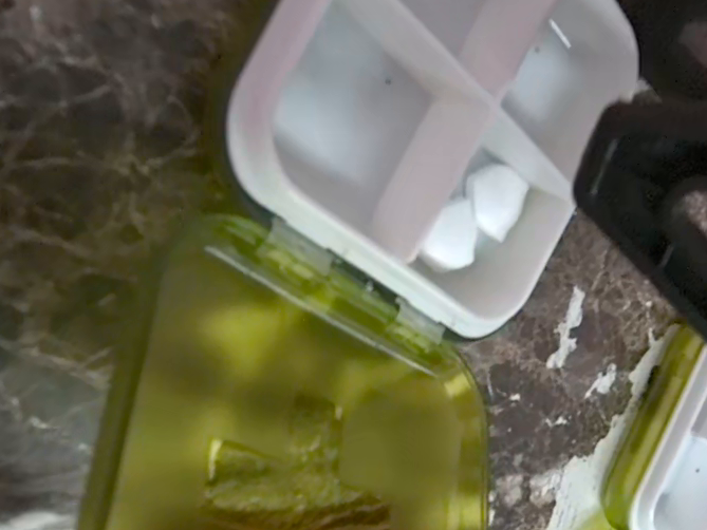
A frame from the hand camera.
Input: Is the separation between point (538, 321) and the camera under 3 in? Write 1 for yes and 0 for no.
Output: 0
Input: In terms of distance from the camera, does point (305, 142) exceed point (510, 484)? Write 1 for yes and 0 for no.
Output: 0
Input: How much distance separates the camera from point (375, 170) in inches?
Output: Maybe 5 in.
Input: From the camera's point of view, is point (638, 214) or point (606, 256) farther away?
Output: I'd go with point (606, 256).
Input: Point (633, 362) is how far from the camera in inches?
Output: 7 in from the camera.
